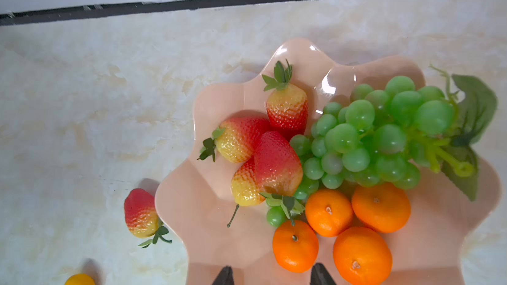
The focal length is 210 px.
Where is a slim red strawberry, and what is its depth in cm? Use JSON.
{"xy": [278, 168], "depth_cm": 16.9}
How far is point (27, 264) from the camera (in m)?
0.277
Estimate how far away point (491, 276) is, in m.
0.183
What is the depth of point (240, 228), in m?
0.212
